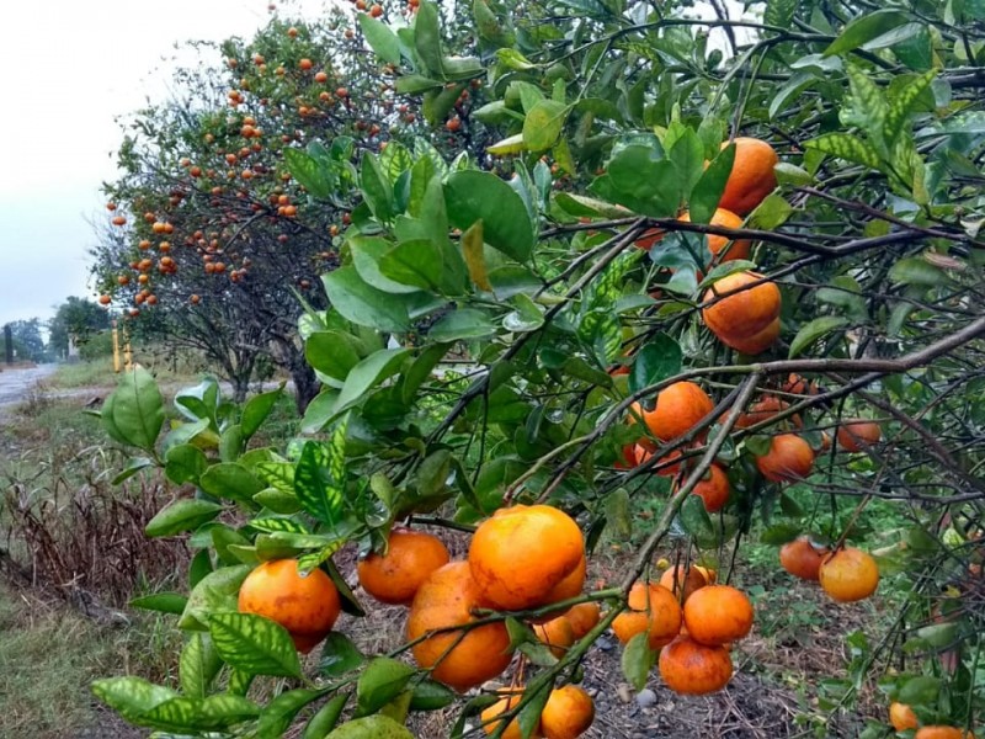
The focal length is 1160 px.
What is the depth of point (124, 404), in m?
0.831
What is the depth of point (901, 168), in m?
0.760
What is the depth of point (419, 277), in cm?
65.9
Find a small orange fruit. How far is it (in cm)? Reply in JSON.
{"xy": [452, 644], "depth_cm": 67.8}
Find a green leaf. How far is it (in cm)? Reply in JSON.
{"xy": [254, 644], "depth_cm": 62.5}
